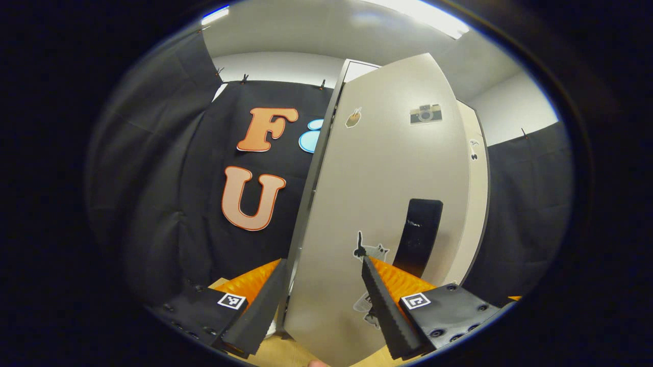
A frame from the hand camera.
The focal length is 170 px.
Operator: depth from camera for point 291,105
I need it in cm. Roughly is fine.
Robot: 78cm
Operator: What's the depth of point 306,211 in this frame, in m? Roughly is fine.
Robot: 0.29m
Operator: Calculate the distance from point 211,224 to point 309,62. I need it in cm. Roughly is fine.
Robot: 130cm
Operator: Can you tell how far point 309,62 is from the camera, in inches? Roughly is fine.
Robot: 33in
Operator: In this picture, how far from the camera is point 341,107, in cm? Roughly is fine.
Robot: 33cm
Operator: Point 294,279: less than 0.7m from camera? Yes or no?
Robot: yes
